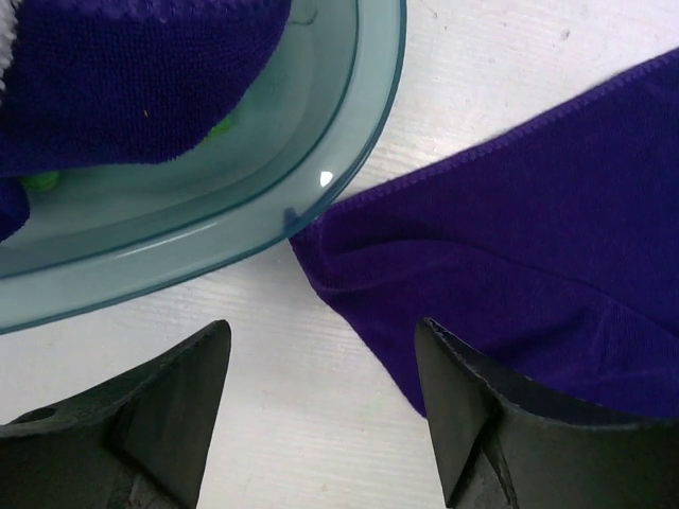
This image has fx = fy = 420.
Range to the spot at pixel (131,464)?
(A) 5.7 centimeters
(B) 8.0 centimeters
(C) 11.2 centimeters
(B)
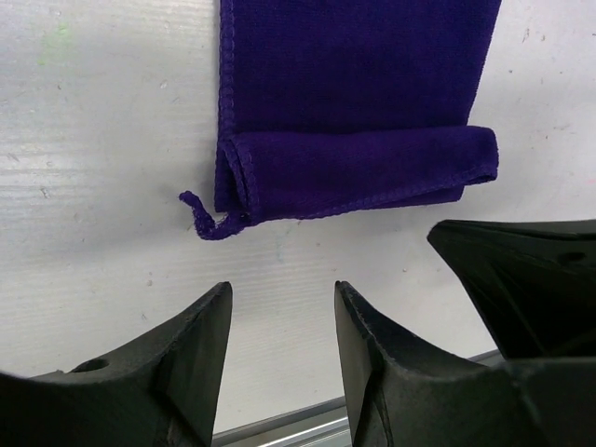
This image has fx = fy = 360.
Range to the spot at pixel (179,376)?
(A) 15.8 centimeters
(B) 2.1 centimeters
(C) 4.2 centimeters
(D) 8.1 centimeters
(D)
